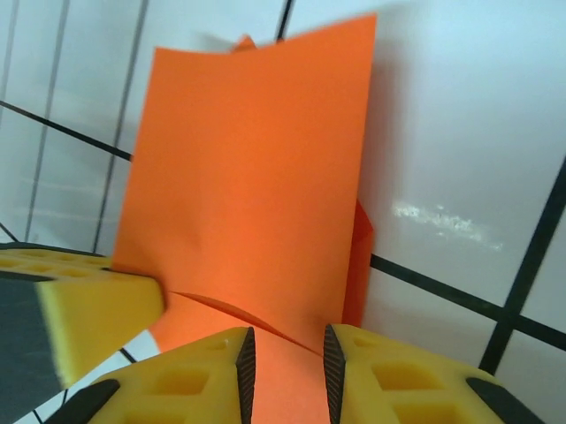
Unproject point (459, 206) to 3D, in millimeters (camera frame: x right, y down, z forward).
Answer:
(49, -3, 96)

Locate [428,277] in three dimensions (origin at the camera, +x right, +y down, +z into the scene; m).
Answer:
(0.042, 0.018, 0.100)

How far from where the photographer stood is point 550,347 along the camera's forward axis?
0.274 feet

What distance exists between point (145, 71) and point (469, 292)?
18.1 centimetres

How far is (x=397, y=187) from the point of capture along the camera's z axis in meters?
0.106

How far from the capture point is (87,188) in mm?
216

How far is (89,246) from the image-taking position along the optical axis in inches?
8.35

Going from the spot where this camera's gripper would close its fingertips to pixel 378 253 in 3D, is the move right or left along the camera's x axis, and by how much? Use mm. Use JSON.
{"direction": "right", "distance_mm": 28}

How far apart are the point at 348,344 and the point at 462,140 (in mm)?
63

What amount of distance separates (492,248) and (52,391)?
5.37 inches

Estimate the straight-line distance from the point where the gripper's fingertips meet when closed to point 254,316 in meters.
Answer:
0.028

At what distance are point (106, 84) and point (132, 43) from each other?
31 millimetres

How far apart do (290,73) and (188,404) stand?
9.8cm

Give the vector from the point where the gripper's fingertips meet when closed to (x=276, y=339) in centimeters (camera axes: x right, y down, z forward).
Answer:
(-0.4, 0.7, 2.2)

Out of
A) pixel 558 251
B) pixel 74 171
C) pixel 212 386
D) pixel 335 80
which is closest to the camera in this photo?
pixel 212 386

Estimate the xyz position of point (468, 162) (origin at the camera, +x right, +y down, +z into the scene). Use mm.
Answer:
(51, -14, 95)

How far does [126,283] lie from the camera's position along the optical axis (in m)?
0.123

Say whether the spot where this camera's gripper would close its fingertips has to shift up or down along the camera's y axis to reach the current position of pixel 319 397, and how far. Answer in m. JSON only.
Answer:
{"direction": "down", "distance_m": 0.023}

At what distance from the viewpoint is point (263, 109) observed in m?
0.119

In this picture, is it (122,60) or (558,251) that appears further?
(122,60)

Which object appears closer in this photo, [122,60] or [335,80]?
[335,80]

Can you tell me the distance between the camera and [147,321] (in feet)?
0.421

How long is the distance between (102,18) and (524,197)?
24.1cm

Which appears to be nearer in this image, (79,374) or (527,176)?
(527,176)

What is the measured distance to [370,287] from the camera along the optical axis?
110 millimetres

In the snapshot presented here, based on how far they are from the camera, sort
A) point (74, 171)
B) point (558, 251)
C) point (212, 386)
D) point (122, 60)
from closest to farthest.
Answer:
point (212, 386) → point (558, 251) → point (122, 60) → point (74, 171)

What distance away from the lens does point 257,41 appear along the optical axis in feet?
0.456
